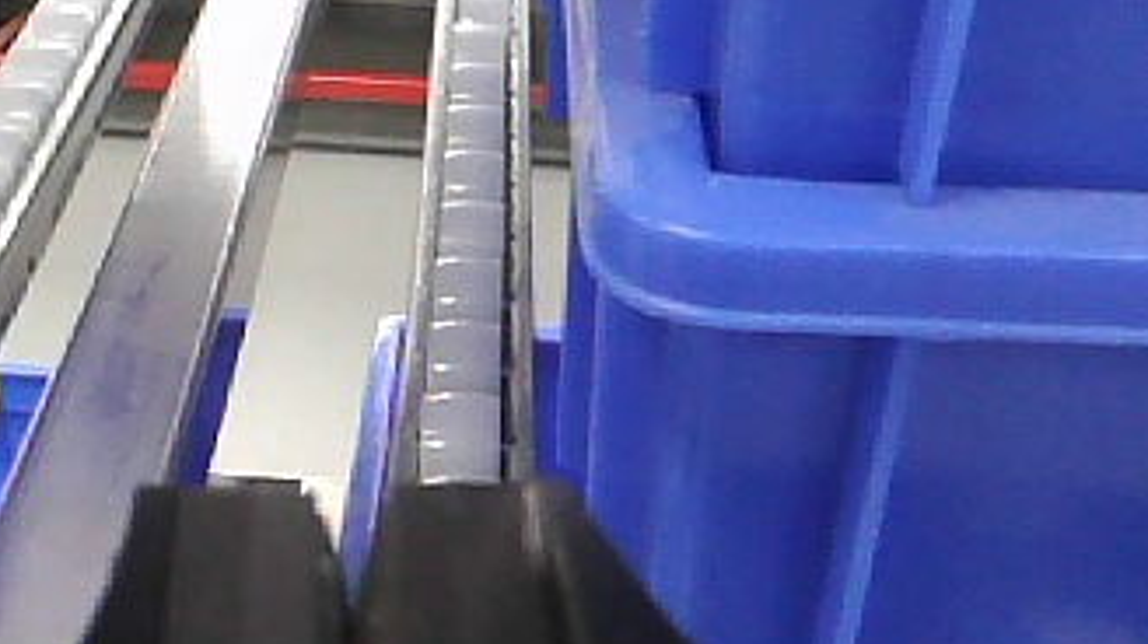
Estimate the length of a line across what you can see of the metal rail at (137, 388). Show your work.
True span ≈ 3.3 cm
Opposite edges: (65, 358), (191, 410)
Apparent span = √((191 − 65)² + (410 − 358)²) = 136 px
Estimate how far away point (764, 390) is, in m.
0.255
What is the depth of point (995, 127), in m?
0.241
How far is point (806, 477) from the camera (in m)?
0.263
